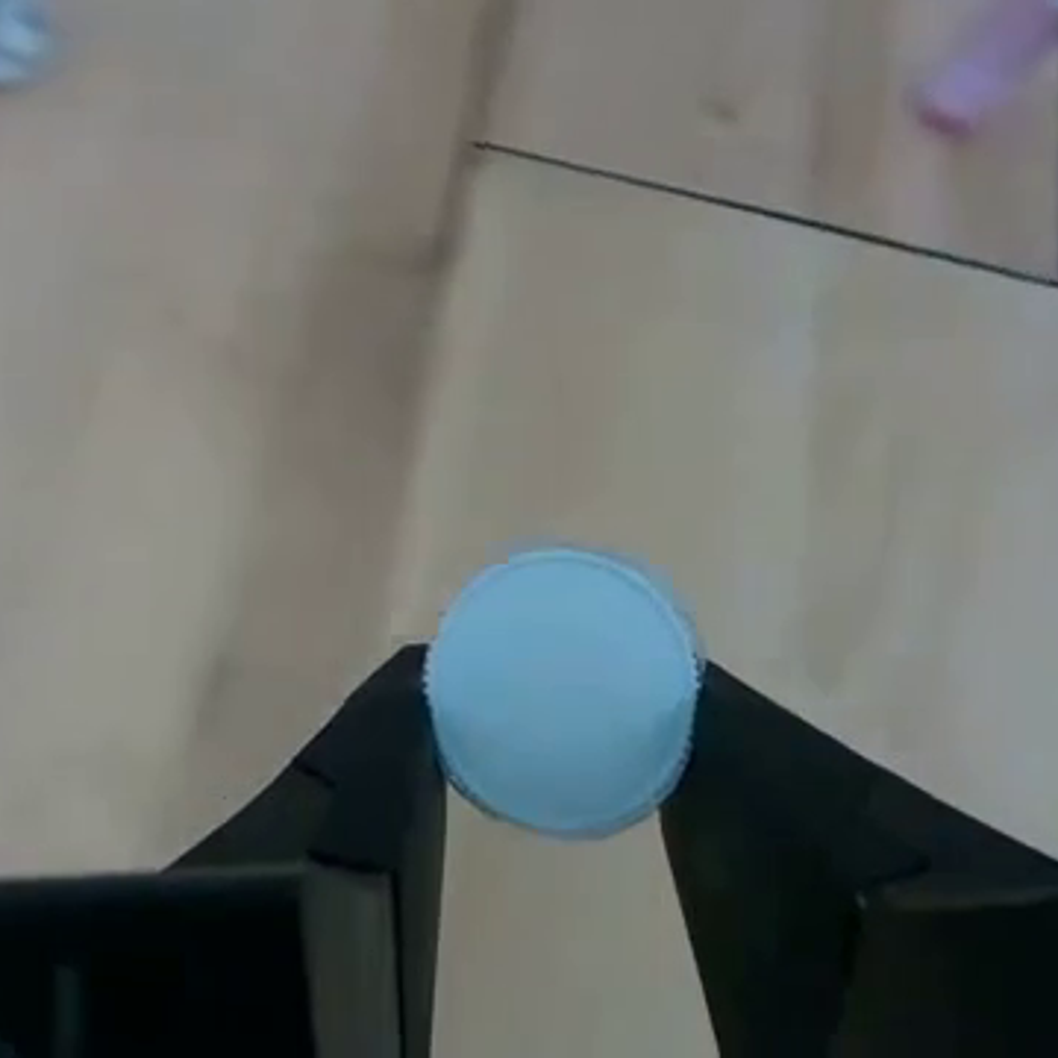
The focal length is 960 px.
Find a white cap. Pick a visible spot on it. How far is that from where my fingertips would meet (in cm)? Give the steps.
Where the fingertips would meet: at (558, 705), depth: about 11.0 cm
White cap: at (562, 677), depth: about 9.1 cm
Ahead = object depth - fingertip depth = 9.1 - 11.0 = -1.9 cm
Right of the fingertips: about -0.1 cm
Down from the fingertips: about -0.6 cm
Total distance = sqrt(ahead^2 + right^2 + down^2) = sqrt((-1.9)^2 + (-0.1)^2 + (-0.6)^2) = 2.0 cm
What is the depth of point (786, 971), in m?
0.07
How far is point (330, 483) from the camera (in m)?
0.26
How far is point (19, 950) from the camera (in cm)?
3.6
